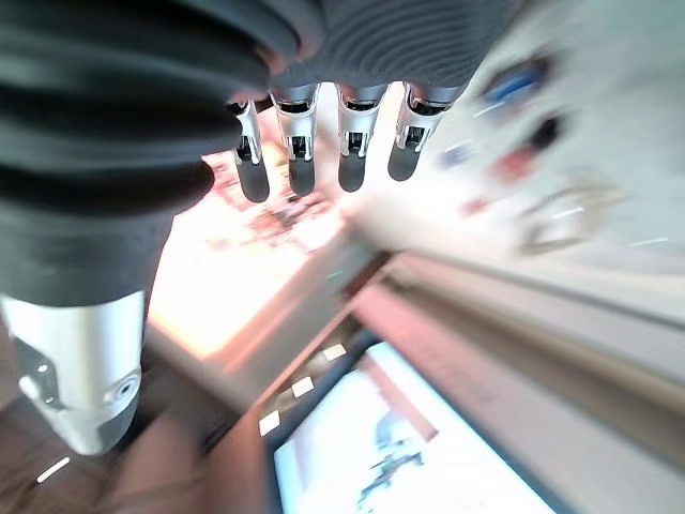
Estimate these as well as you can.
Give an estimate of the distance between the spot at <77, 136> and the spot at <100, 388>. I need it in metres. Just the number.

0.061

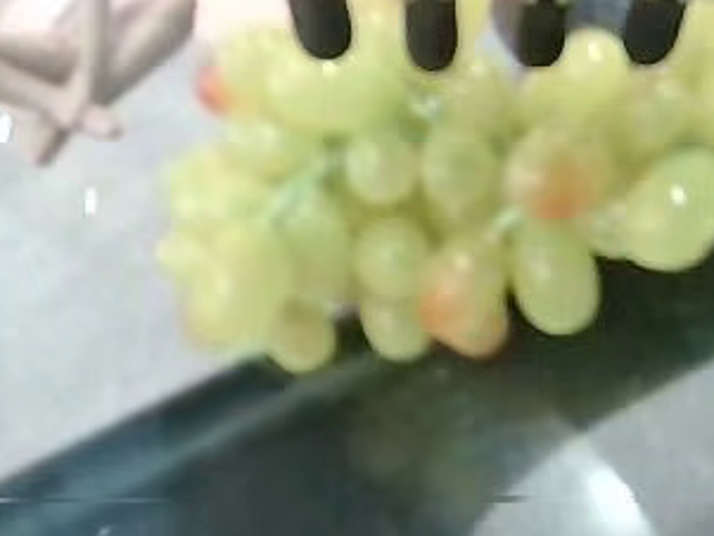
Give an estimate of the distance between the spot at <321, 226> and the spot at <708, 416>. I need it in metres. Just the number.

0.097

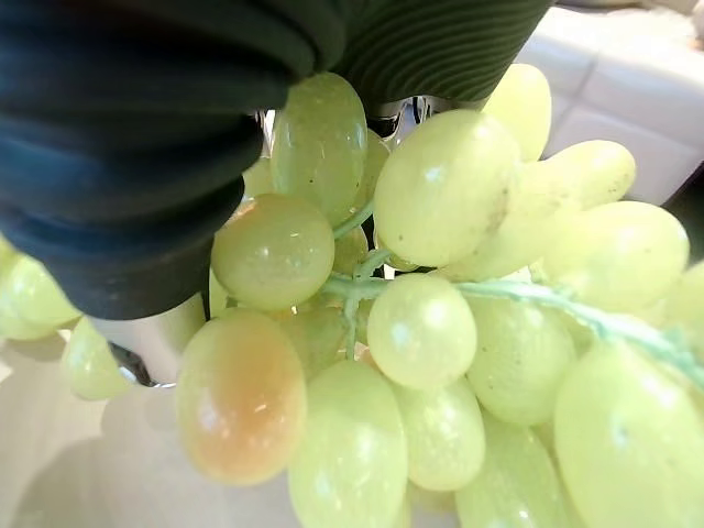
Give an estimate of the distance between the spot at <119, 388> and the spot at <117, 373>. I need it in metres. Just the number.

0.010

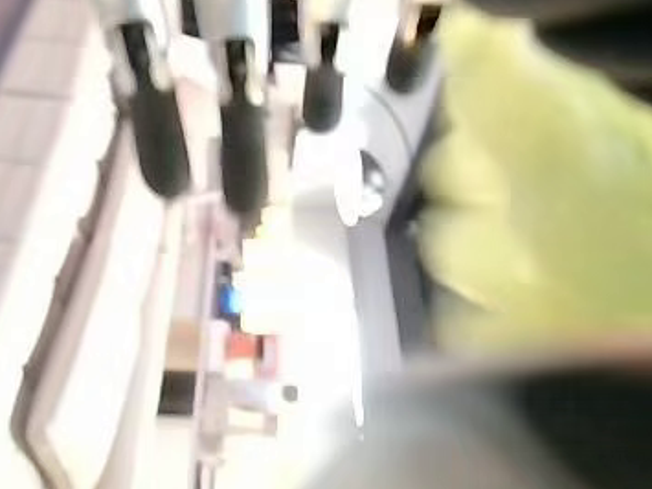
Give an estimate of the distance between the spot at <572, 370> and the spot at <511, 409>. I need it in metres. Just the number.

0.021

